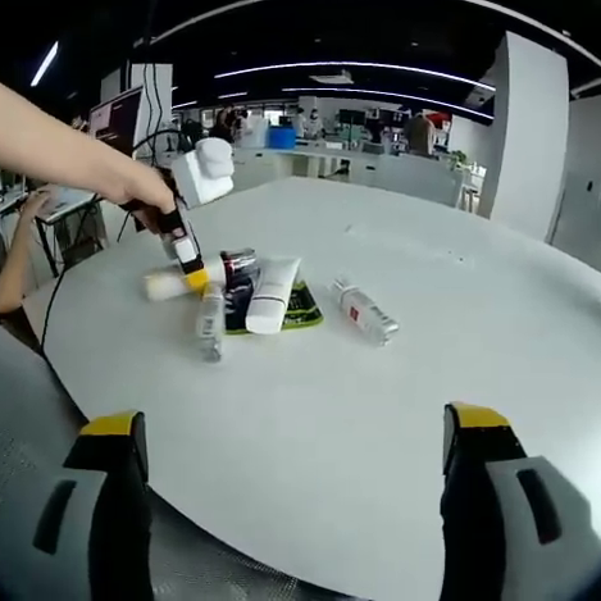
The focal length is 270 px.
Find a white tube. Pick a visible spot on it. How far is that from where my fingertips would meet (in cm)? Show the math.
Where the fingertips would meet: at (316, 402), depth: about 12.8 cm
White tube: at (272, 294), depth: about 31.6 cm
Forward = object depth - fingertip depth = 31.6 - 12.8 = 18.8 cm
Right of the fingertips: about -3.7 cm
Down from the fingertips: about -5.3 cm
Total distance = sqrt(forward^2 + right^2 + down^2) = sqrt(18.8^2 + (-3.7)^2 + (-5.3)^2) = 19.9 cm
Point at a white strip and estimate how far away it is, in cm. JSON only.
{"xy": [386, 94], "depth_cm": 415.8}
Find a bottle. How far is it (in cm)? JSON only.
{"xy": [360, 309], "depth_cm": 31.0}
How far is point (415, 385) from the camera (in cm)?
24.5
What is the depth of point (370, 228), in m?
0.619
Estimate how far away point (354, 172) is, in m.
2.198
